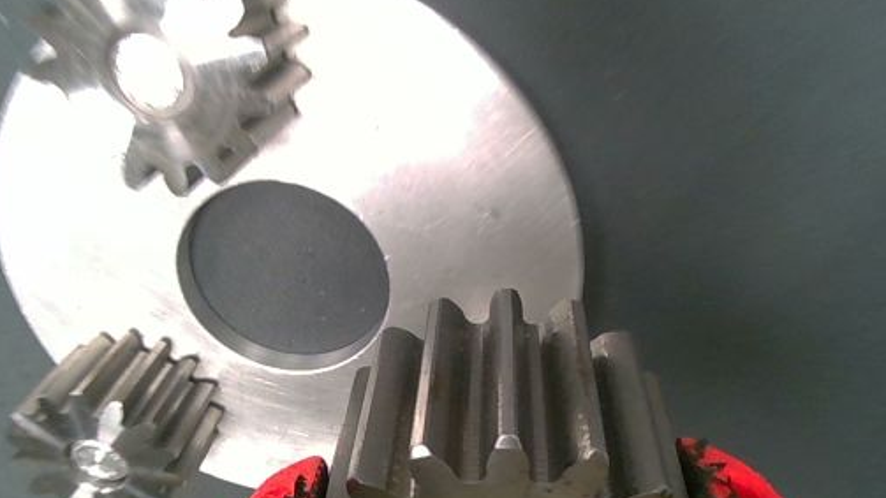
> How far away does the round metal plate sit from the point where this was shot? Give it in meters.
0.144 m
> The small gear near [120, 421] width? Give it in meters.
0.040 m
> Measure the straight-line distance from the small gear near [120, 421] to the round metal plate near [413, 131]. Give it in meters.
0.094 m
